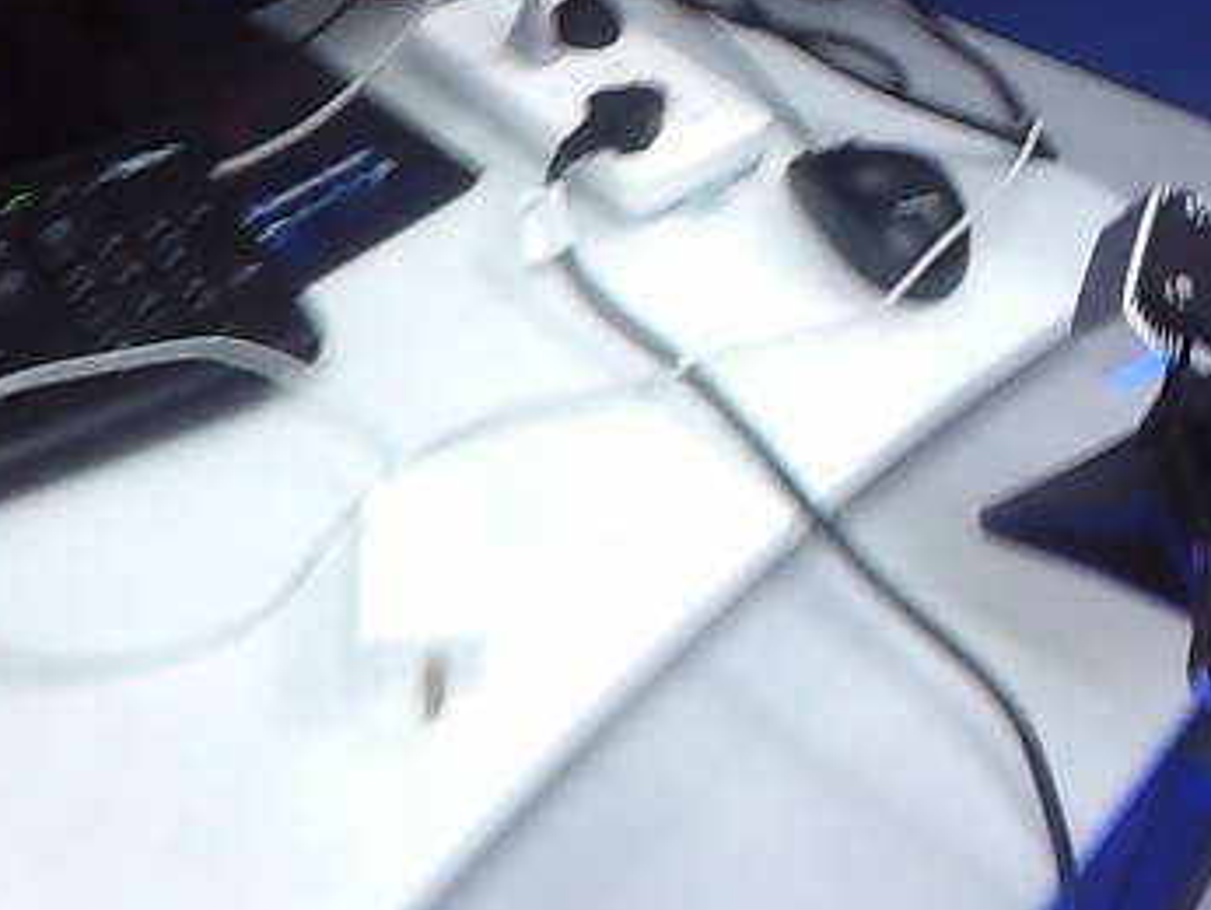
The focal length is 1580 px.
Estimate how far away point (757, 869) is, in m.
0.53
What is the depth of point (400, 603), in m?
0.55
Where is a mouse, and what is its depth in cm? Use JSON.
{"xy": [887, 215], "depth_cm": 70.2}
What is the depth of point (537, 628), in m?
0.56
